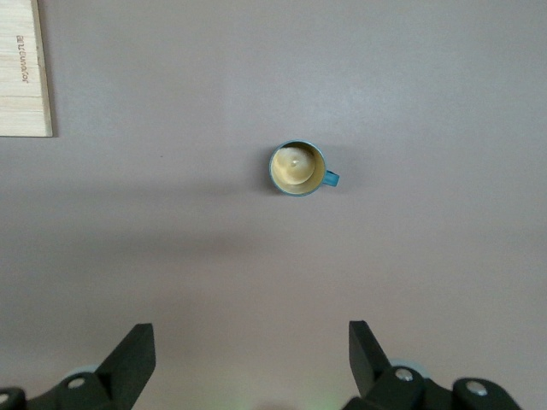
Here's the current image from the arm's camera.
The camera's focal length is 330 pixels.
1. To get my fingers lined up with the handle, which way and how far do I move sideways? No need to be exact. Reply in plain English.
The arm's lateral step to align the jaws with the handle is 11 centimeters to the right.
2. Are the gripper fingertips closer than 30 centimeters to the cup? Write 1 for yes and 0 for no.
0
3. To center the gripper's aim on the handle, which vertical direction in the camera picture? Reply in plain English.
In the camera picture, the vertical way to aim at the handle is up.
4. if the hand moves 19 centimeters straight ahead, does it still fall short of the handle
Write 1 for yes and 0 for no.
1
